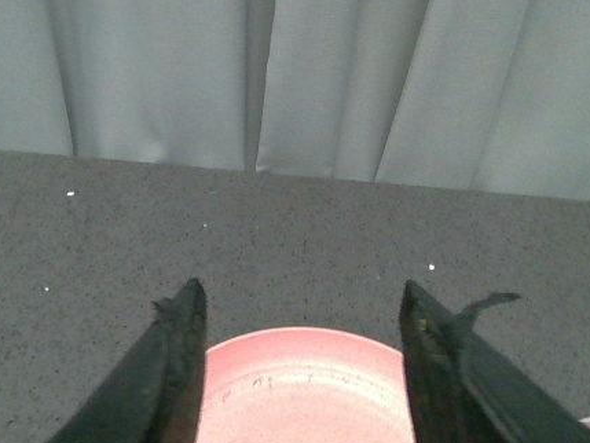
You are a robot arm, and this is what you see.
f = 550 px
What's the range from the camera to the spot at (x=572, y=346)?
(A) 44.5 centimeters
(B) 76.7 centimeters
A
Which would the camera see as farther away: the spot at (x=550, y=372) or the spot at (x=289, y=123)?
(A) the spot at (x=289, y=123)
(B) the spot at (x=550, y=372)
A
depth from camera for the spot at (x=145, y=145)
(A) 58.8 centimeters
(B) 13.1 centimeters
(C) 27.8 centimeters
A
